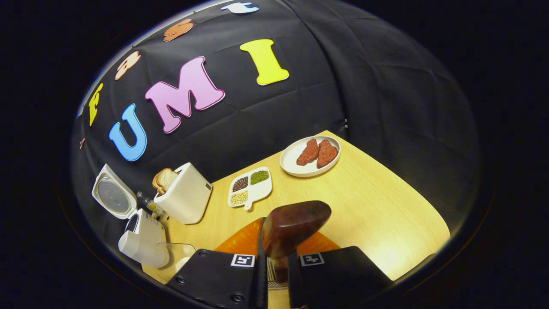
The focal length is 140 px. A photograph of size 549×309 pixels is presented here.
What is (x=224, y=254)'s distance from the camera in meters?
0.062

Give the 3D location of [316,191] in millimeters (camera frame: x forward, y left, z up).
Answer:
(322, -102, -93)

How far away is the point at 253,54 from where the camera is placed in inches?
18.36

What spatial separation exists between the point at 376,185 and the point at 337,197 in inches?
4.01

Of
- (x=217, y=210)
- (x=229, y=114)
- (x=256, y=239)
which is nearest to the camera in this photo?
(x=256, y=239)

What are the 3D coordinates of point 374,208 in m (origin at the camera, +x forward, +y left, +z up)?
(0.209, -0.201, -0.116)

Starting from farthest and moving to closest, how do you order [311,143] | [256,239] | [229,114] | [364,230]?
1. [229,114]
2. [311,143]
3. [364,230]
4. [256,239]

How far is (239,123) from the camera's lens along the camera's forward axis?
0.603 metres

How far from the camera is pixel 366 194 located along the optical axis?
0.247m

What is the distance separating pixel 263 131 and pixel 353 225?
0.571 m

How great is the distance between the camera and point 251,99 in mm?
569

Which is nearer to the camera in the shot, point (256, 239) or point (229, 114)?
point (256, 239)

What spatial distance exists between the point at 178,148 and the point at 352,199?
2.392 ft

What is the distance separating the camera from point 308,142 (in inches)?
19.46

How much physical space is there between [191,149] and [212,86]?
35.1 cm

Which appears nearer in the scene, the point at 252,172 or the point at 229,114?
the point at 252,172

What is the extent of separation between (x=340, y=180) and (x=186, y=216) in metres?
0.491

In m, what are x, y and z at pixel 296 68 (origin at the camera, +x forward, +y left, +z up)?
(0.551, -0.106, 0.508)

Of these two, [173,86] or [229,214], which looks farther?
[173,86]

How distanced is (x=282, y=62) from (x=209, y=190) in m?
0.743

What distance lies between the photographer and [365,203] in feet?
0.754

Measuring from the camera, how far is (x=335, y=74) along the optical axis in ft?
1.910

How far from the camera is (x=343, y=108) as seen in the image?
721 millimetres
